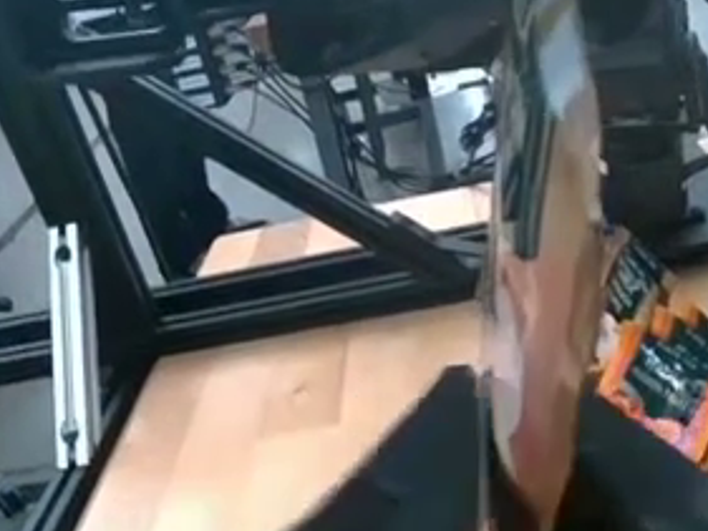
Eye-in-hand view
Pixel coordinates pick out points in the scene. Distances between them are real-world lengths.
line length the spot at (394, 36) to the spot at (278, 260): 0.537 m
the spot at (119, 46) range from camera: 0.186 m
the spot at (129, 363) distance from viewpoint: 0.569 m
the spot at (278, 260) camera distance: 0.675 m
measured depth of the spot at (479, 268): 0.536 m
